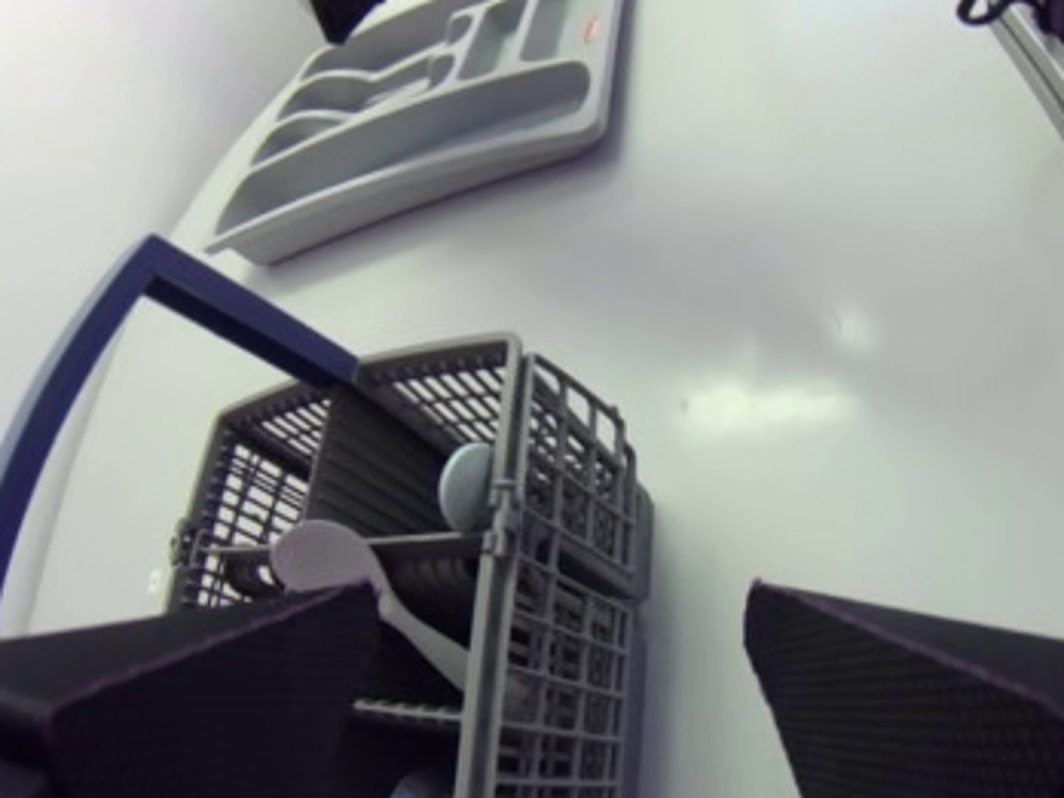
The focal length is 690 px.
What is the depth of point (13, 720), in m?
0.037
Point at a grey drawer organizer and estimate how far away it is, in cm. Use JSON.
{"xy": [457, 96], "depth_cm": 45.6}
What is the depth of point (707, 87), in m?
0.397
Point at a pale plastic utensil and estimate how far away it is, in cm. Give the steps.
Pixel: (472, 463)
Edge pixels: (460, 531), (468, 445)
Size in pixels = √((468 − 460)² + (531 − 445)²) = 86 px
Real size ≈ 2.3 cm
Distance = focal length × real size ÷ size in pixels = 690 × 2.3 ÷ 86 = 18.5 cm
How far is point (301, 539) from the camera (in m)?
0.190
